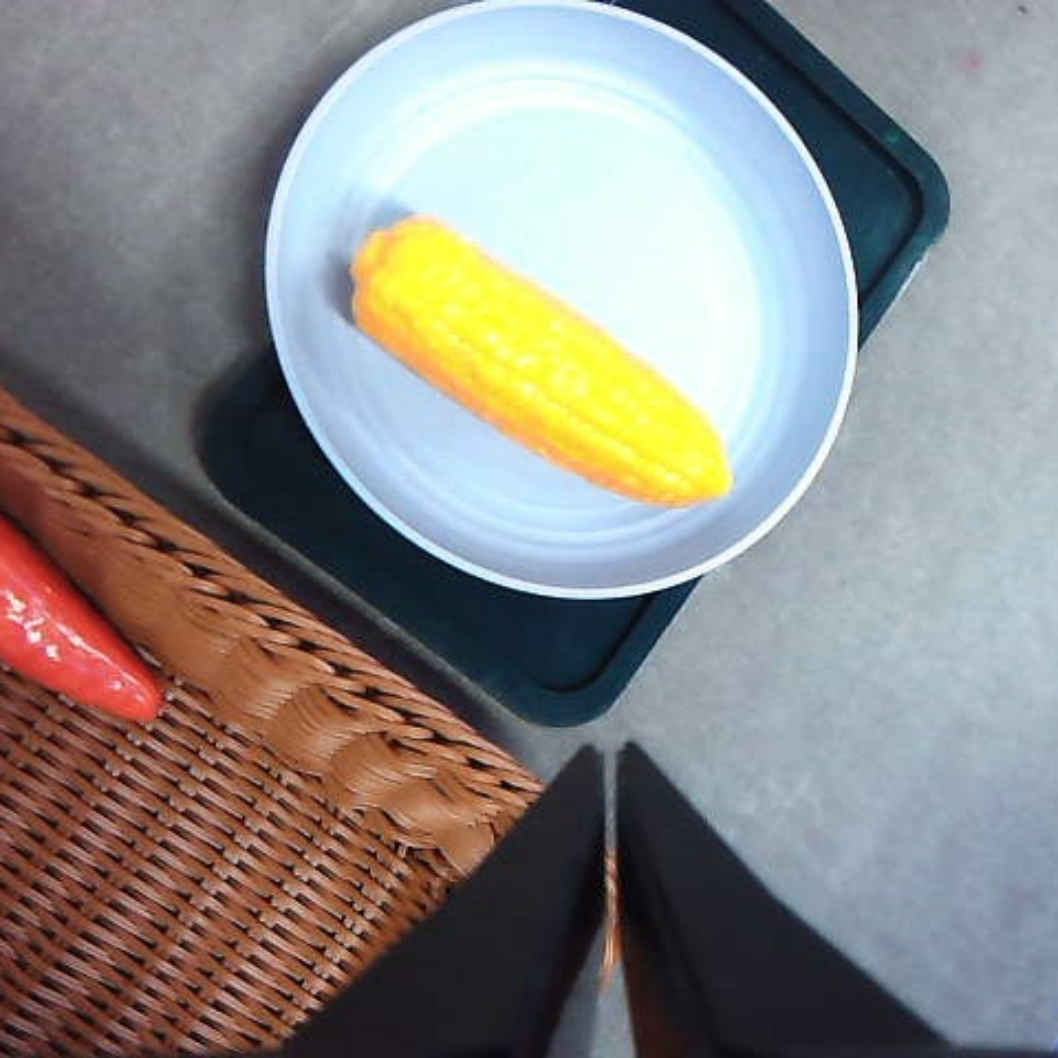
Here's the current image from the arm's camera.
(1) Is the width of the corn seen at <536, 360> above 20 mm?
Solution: Yes.
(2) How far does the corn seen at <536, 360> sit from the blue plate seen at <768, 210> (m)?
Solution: About 0.116 m.
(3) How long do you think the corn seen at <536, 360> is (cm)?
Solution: About 14.2 cm.
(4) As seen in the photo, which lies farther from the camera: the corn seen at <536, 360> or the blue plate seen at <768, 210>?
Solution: The blue plate.
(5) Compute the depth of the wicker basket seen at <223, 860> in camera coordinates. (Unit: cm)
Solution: About 30.5 cm.
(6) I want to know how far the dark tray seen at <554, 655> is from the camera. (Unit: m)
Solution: About 0.347 m.
